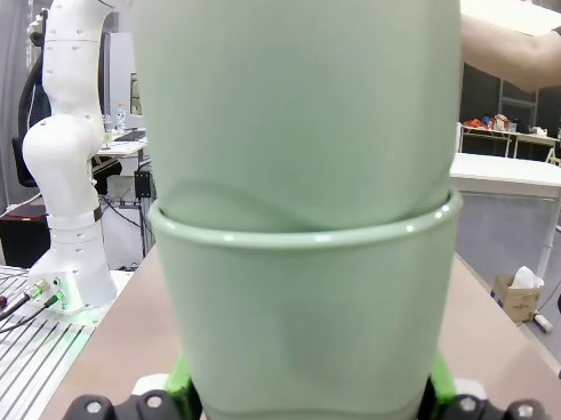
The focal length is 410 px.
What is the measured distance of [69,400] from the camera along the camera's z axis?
0.373 meters

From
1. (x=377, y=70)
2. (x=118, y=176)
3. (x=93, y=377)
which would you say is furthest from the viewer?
(x=118, y=176)

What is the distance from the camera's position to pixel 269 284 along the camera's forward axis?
0.076 meters

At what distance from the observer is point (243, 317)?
0.081 metres

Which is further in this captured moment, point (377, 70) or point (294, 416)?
point (294, 416)

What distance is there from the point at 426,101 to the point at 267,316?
5.2 centimetres

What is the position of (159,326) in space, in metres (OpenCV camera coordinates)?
(-0.165, 0.159, 0.525)

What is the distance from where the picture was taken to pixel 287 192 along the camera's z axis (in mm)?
73

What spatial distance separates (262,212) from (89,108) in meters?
0.747

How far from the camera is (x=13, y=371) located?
577 millimetres

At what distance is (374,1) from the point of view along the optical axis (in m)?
0.063

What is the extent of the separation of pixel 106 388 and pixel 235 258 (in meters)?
0.419

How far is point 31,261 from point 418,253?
2459 mm

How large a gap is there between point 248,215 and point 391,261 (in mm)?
29

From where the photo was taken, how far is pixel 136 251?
2436 millimetres

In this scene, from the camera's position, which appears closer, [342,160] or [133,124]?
[342,160]

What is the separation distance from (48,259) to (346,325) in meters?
0.858

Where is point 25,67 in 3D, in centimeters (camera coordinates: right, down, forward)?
(-278.1, -157.1, 369.6)

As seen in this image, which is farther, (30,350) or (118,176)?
(118,176)

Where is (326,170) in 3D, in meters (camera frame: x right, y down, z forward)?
(0.008, -0.007, 0.071)

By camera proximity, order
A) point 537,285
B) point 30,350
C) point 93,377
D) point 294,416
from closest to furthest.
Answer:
point 294,416 < point 93,377 < point 30,350 < point 537,285

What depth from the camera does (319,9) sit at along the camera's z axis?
6.2 cm

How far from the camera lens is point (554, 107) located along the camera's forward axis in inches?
201.47
